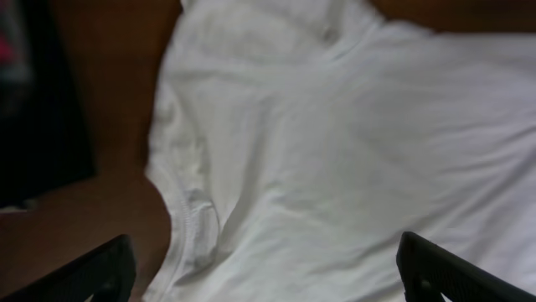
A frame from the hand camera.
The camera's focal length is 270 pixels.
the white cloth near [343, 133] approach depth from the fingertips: 223mm
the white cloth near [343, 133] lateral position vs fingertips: Right: 87mm
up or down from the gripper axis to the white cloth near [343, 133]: Down
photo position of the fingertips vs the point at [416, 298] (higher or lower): Higher
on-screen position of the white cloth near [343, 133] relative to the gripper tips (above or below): Above
